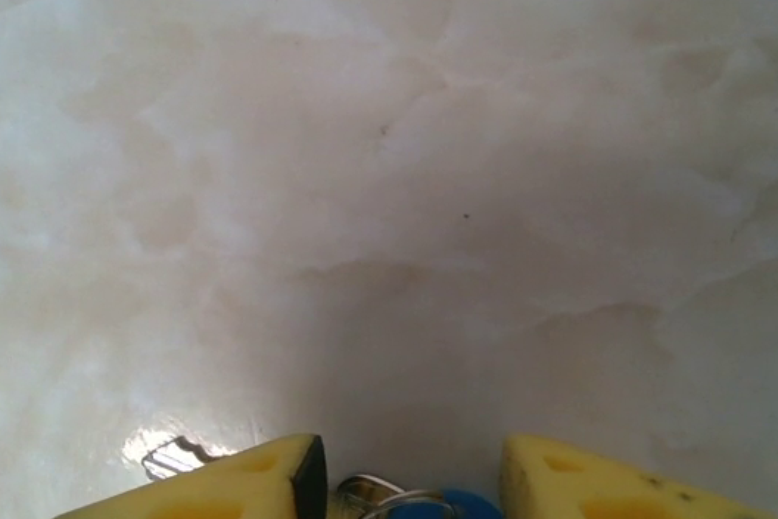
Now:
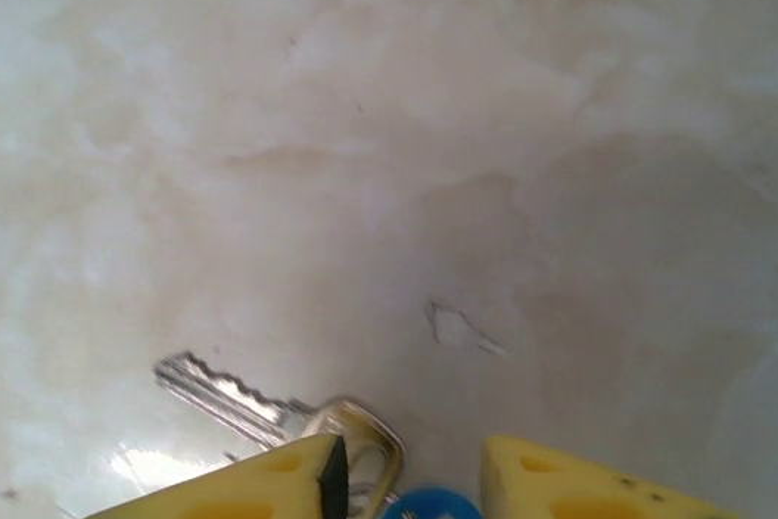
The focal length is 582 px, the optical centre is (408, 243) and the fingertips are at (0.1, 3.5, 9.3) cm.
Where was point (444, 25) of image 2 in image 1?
[573, 119]
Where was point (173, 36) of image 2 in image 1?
[236, 119]
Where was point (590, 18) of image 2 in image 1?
[757, 116]
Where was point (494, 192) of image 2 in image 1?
[631, 325]
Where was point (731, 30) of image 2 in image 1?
out of view
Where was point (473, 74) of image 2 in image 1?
[609, 181]
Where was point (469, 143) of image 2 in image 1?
[602, 265]
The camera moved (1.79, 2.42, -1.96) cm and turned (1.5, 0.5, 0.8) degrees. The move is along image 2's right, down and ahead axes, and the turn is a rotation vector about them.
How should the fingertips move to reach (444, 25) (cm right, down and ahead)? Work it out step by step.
In image 1: (573, 119)
Lens distortion: small
Corrected for the turn = (573, 119) rotated by (-1.5, -0.5, -0.8) degrees = (565, 133)
Shift in x = 565 - 444 = 121 px
Pixels from centre = 565 - 408 = 157 px
Depth = (focal length * move right - pixels from centre * move ahead) / shift = (582 * 1.79 - 157 * (-1.96)) / 121 = (1041.78 - (-307.72)) / 121 = 1349.5 / 121 = 11.2 cm
Right of the camera = (x - centre x) * depth / focal length = (444 - 408) * 11.2 / 582 = 0.7 cm
Down from the camera = (y - centre y) * depth / focal length = (25 - 243) * 11.2 / 582 = -4.2 cm
Offset = (right, down, depth) - fingertips = (0.7, -4.2, 11.2) - (0.1, 3.5, 9.3) = (0.6, -7.7, 1.9) cm
Between the fingers? no
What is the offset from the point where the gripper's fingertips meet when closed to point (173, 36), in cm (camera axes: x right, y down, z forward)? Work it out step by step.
In image 1: (236, 119)
Lens distortion: small
Corrected for the turn = (236, 119) rotated by (-1.5, -0.5, -0.8) degrees = (230, 137)
Shift in y = 137 - 36 = 101 px
Pixels from centre = 137 - 243 = -106 px
Depth = (focal length * move down - pixels from centre * move ahead) / shift = (582 * 2.42 - (-106) * (-1.96)) / 101 = (1408.44 - 207.76) / 101 = 1200.68 / 101 = 11.9 cm
Right of the camera = (x - centre x) * depth / focal length = (173 - 408) * 11.9 / 582 = -4.8 cm
Down from the camera = (y - centre y) * depth / focal length = (36 - 243) * 11.9 / 582 = -4.2 cm
Offset = (right, down, depth) - fingertips = (-4.8, -4.2, 11.9) - (0.1, 3.5, 9.3) = (-4.9, -7.7, 2.6) cm
Between the fingers? no
